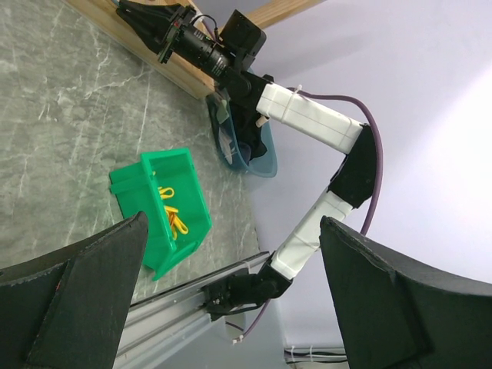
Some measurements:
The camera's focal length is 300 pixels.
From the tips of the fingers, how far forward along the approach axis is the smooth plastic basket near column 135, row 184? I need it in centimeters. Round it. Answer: 19 centimeters.
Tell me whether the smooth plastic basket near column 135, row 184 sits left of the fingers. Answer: Yep.
